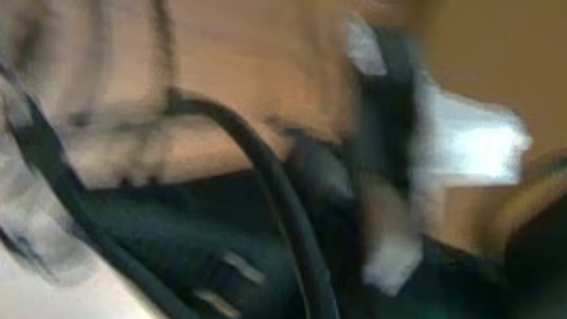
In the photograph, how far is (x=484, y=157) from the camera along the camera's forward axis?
22.1 cm

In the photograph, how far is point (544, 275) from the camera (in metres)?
0.246

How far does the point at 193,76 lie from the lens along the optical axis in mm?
449

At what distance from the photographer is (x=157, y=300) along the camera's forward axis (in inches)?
10.01

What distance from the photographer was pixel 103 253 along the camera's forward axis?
25.0cm

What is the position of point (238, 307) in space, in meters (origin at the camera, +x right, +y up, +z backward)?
(-0.016, -0.054, -0.251)

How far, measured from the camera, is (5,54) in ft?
0.996

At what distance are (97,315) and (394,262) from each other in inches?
11.52

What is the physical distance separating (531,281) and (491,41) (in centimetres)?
75.3

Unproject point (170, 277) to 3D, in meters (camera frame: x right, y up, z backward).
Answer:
(-0.040, -0.042, -0.251)

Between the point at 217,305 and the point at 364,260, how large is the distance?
0.057 m

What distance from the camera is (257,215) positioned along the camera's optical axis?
0.242 meters

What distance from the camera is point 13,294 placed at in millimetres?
381

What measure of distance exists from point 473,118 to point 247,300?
0.102 metres

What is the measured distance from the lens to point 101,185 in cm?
24.7

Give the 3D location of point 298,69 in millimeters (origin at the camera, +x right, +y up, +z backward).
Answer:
(15, 75, -600)
